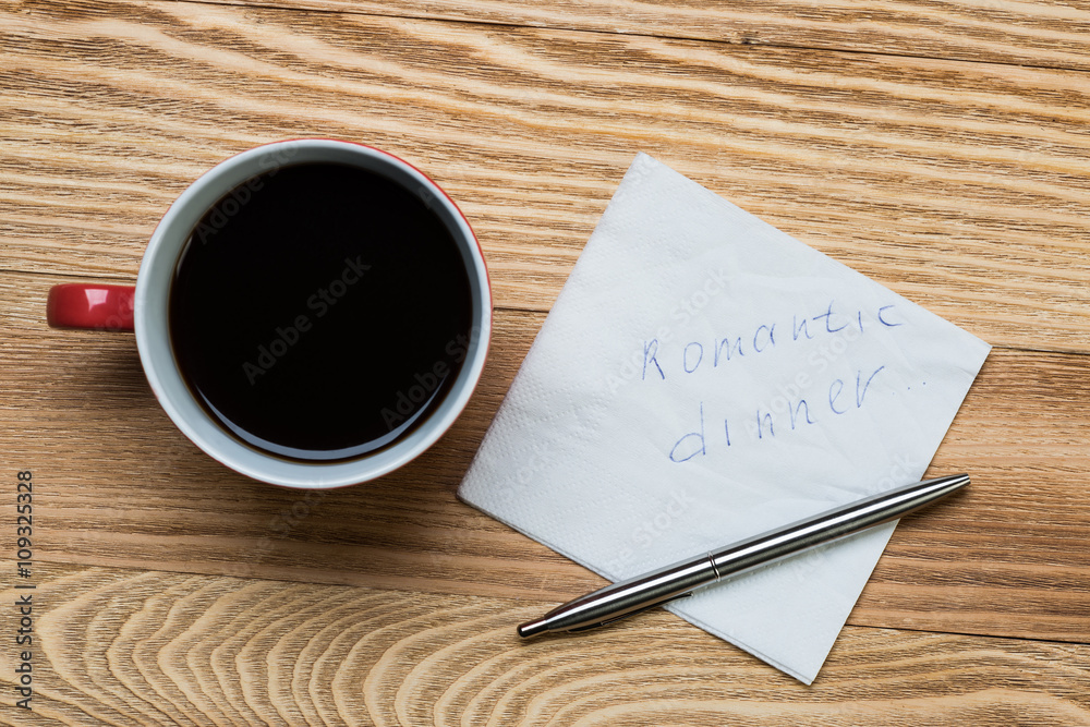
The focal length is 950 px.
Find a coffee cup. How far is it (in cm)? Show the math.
Pixel: (305, 313)
Endpoints: (50, 310), (488, 316)
Size in pixels = √((488 - 50)² + (316 - 310)²) = 438 px
Physical size ≈ 11.7 cm
Depth = focal length × physical size / size in pixels = 950 × 11.7 / 438 = 25.4 cm
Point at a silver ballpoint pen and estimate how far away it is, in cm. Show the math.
Pixel: (738, 559)
Endpoints: (519, 634), (967, 477)
Size in pixels = √((967 - 519)² + (634 - 477)²) = 475 px
Physical size ≈ 14.1 cm
Depth = focal length × physical size / size in pixels = 950 × 14.1 / 475 = 28.2 cm
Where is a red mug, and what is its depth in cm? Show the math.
Pixel: (158, 339)
Endpoints: (50, 303), (488, 326)
Size in pixels = √((488 - 50)² + (326 - 303)²) = 439 px
Physical size ≈ 10.9 cm
Depth = focal length × physical size / size in pixels = 950 × 10.9 / 439 = 23.6 cm
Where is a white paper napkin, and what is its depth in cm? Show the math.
Pixel: (721, 411)
Endpoints: (520, 372), (934, 450)
Size in pixels = √((934 - 520)² + (450 - 372)²) = 421 px
Physical size ≈ 12.8 cm
Depth = focal length × physical size / size in pixels = 950 × 12.8 / 421 = 28.9 cm
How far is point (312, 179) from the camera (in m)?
0.245
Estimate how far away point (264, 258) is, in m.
0.252
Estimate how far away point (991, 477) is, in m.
0.291
